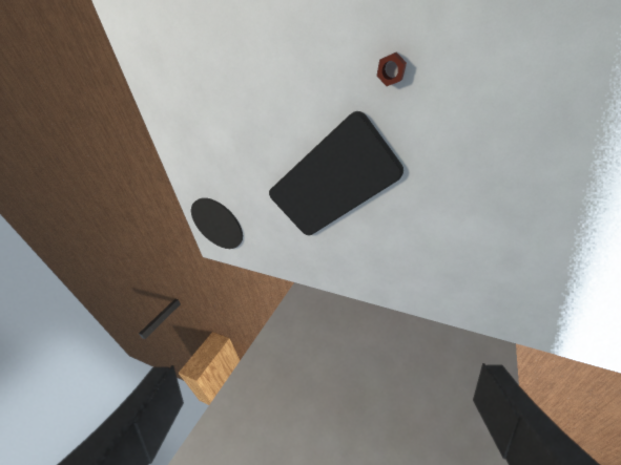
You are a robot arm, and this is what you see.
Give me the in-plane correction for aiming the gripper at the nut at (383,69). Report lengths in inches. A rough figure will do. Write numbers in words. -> Two inches right / four inches up
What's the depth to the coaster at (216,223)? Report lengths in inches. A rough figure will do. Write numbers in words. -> Seventeen inches
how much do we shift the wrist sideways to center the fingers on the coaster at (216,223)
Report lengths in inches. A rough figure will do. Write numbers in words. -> Seven inches left
